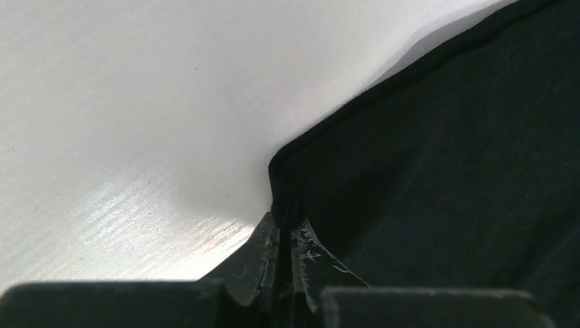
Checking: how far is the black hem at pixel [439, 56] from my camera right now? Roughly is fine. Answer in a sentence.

From the viewpoint of this photo, the black hem at pixel [439, 56] is 14 cm away.

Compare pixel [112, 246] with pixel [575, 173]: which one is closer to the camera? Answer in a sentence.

For pixel [112, 246] versus pixel [575, 173], closer to the camera is pixel [112, 246].

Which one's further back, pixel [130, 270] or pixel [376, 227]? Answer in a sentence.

Checking pixel [130, 270] against pixel [376, 227], the farther from the camera turns out to be pixel [376, 227].

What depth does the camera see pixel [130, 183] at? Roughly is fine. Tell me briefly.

Pixel [130, 183] is at a depth of 13 cm.

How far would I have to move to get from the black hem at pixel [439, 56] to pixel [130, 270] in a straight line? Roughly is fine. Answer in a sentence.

The segment joining the black hem at pixel [439, 56] and pixel [130, 270] has a length of 14 cm.

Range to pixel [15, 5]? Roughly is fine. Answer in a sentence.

From where the picture was taken, pixel [15, 5] is about 10 cm away.

